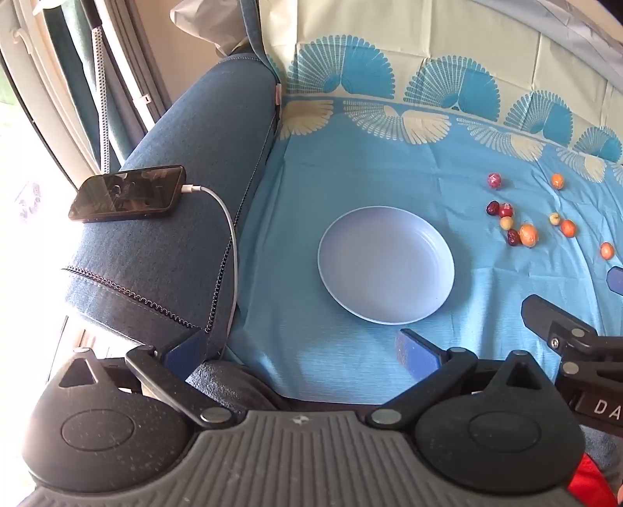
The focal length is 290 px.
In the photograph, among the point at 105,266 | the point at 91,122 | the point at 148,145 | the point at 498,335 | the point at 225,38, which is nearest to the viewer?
the point at 105,266

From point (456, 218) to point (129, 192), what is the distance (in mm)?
512

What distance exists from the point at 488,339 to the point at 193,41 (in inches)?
43.75

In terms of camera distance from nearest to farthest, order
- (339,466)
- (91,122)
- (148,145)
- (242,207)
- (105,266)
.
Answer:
(339,466) < (105,266) < (148,145) < (242,207) < (91,122)

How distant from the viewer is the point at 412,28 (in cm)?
47.9

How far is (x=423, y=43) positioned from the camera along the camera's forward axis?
1.641ft

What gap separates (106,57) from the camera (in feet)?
1.62

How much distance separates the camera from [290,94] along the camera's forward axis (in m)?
0.64

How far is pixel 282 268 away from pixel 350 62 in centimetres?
52.7

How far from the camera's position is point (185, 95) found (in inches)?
18.94

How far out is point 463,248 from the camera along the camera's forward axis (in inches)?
16.84

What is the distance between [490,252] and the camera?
414 millimetres

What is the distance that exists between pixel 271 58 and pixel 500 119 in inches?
24.85

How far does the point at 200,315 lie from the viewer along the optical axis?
31.6 centimetres

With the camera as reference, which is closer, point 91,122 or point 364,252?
point 364,252

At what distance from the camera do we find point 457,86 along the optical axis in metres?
0.56

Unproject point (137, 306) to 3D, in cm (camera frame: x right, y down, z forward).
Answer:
(-16.5, 4.6, 25.2)

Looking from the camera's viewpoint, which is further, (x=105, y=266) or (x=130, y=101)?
(x=130, y=101)

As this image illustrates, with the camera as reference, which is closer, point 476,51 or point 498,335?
point 498,335

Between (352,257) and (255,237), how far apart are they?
5.99 inches

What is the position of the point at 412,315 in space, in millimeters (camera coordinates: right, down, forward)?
(145, 73, 365)

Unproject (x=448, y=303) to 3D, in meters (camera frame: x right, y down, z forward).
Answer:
(0.209, 0.061, 0.377)

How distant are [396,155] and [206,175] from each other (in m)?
0.39
